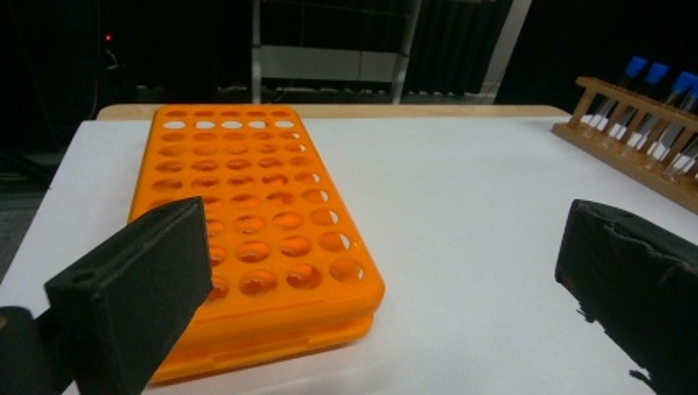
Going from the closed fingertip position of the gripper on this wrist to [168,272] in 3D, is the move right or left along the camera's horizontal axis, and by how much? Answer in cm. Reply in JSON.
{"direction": "left", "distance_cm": 4.5}

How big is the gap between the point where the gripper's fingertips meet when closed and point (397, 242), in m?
0.177

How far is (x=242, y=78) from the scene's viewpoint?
6.866ft

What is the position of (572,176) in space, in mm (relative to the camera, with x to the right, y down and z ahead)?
(271, -26, 432)

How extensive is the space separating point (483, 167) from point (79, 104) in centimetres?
136.2

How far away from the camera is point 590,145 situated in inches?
19.64

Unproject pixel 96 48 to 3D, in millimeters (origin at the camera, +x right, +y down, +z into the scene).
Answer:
(-846, -502, 1185)

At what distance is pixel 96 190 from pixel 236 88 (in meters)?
1.980

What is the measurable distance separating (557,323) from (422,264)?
9.8 cm

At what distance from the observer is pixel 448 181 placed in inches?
14.92

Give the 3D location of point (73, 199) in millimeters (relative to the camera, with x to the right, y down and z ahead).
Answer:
(-212, 1, 272)

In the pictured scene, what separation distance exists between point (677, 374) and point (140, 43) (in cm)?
205.3

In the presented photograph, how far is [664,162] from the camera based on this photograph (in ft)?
1.530

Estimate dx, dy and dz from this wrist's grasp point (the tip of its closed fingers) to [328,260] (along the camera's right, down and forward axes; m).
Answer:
(-0.021, 0.026, 0.077)

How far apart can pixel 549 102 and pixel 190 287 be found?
1.554 metres

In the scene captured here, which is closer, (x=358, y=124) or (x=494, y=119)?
(x=358, y=124)

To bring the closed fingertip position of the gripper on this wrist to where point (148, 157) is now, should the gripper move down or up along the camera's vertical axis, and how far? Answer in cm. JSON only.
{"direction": "up", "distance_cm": 3.6}

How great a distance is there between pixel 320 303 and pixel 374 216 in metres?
0.148

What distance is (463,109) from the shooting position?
25.32 inches

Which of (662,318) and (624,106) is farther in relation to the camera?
(624,106)

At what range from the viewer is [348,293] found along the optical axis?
6.97 inches

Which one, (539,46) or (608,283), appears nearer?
(608,283)

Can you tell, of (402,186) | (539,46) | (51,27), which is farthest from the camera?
(539,46)

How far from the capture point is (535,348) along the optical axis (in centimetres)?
22.3

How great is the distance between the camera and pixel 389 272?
0.259 meters

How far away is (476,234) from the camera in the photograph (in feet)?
1.020

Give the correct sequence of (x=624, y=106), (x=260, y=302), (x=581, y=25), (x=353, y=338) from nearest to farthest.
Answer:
(x=260, y=302) → (x=353, y=338) → (x=624, y=106) → (x=581, y=25)
